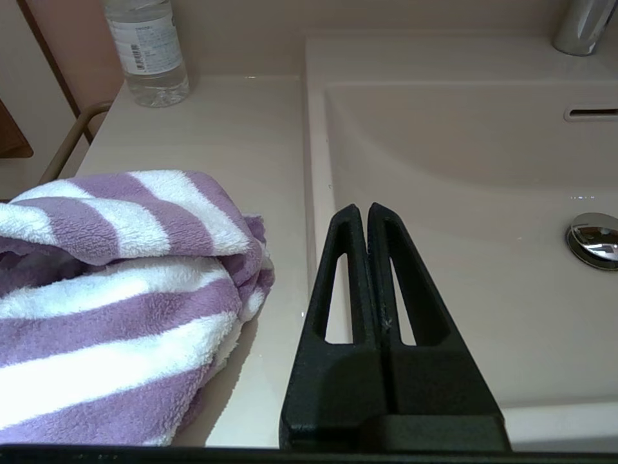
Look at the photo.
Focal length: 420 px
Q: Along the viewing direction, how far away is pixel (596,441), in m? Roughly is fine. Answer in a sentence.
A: Pixel (596,441) has a depth from the camera of 0.21 metres.
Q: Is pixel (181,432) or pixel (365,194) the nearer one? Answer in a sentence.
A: Checking pixel (181,432) against pixel (365,194), the one with less depth is pixel (181,432).
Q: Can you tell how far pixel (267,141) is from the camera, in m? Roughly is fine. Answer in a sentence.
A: The picture puts pixel (267,141) at a depth of 0.44 metres.
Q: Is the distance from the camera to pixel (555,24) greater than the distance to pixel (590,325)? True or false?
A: True
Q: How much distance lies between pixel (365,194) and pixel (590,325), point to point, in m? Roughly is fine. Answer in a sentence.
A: A straight line from pixel (365,194) to pixel (590,325) would be 0.24 metres long.
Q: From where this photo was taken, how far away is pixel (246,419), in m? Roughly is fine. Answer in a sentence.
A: Measured from the camera, pixel (246,419) is 0.25 metres away.
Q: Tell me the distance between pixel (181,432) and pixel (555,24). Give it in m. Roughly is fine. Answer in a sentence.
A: distance from pixel (181,432) to pixel (555,24) is roughly 0.57 metres
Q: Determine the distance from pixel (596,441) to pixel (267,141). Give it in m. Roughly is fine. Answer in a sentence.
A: Measured point to point, pixel (596,441) and pixel (267,141) are 0.36 metres apart.
